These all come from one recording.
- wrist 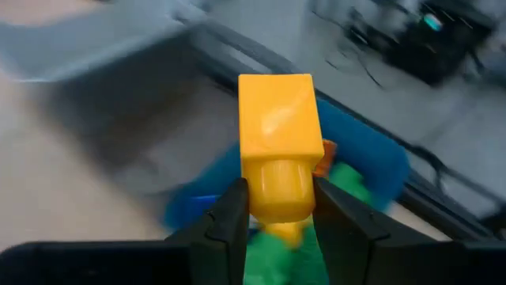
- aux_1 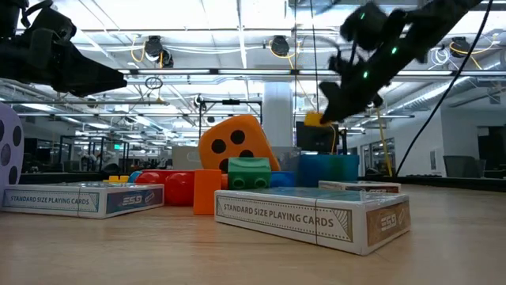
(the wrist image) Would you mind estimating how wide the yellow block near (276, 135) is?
I'd put it at 2.9cm.

